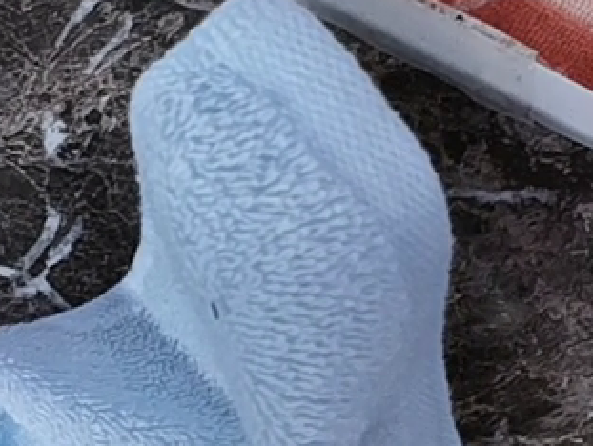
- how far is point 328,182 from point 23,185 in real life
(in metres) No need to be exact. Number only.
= 0.15
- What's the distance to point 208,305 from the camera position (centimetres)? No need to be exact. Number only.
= 9
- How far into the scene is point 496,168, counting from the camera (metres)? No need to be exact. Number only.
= 0.19
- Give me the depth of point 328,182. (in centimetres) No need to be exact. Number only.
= 9
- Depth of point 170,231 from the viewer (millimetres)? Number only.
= 94
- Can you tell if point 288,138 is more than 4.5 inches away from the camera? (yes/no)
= No.
